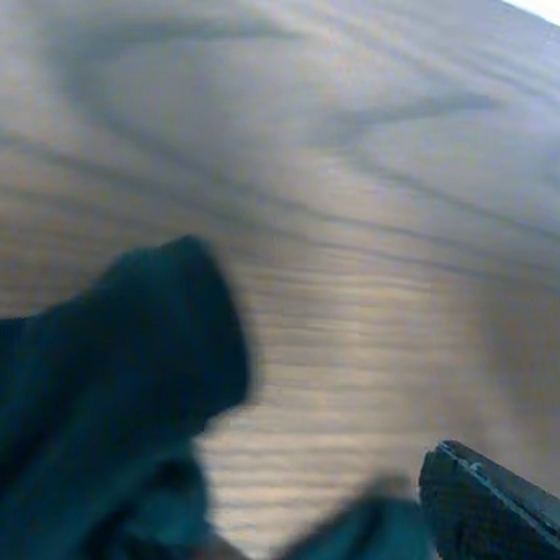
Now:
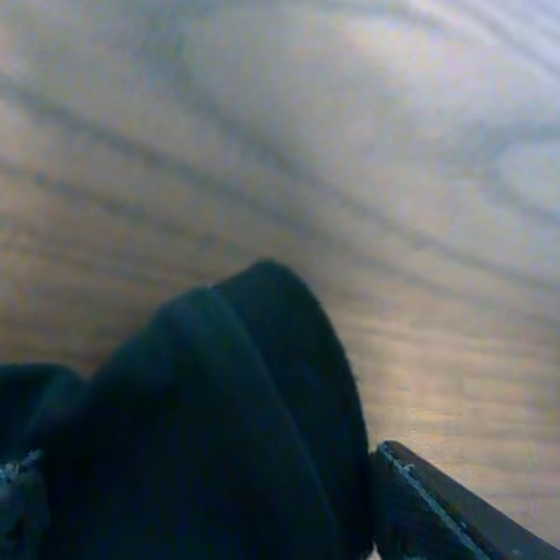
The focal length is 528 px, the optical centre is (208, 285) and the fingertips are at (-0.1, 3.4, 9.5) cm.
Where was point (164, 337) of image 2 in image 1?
[114, 286]
